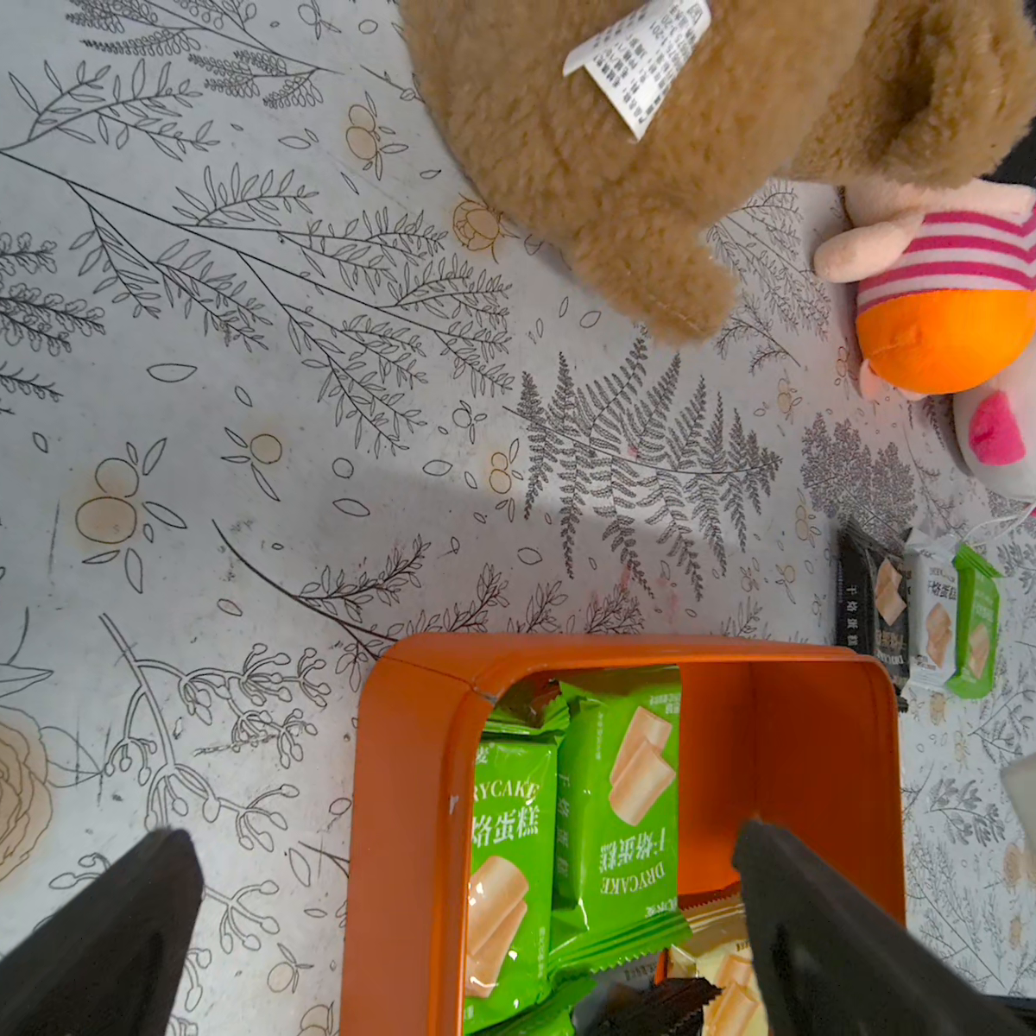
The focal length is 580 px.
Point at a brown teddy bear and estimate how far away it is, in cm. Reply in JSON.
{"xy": [781, 98], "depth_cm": 14.3}
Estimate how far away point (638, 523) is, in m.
0.235
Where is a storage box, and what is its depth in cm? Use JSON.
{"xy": [786, 710], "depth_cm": 24.6}
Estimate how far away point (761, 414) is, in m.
0.281
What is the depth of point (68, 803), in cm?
13.5
